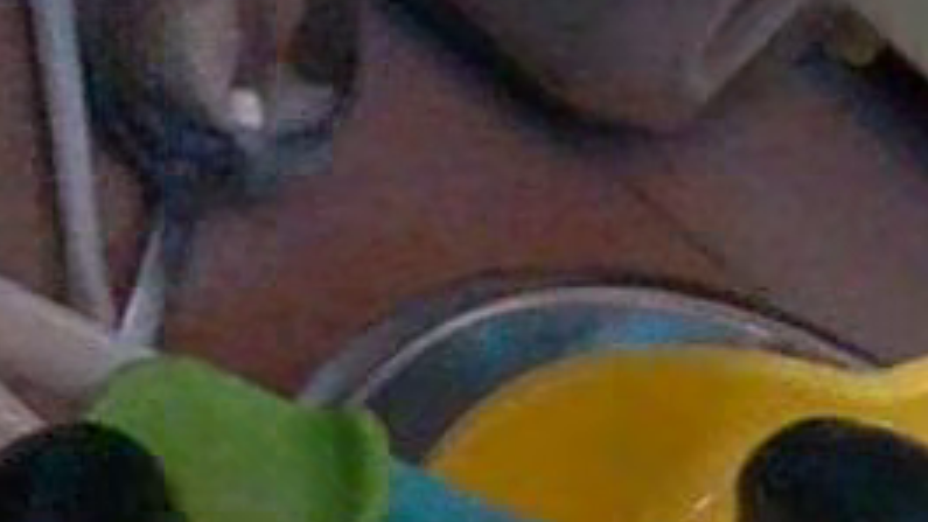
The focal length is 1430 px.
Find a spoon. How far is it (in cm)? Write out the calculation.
Position in the image: (243, 106)
Edge pixels: (92, 91), (351, 91)
Size in pixels = 351 − 92 = 259 px
Actual size ≈ 4.1 cm
Distance = focal length × actual size / size in pixels = 1430 × 4.1 / 259 = 22.6 cm
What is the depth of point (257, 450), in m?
0.14
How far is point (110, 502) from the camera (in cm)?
9.0
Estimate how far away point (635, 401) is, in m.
0.16
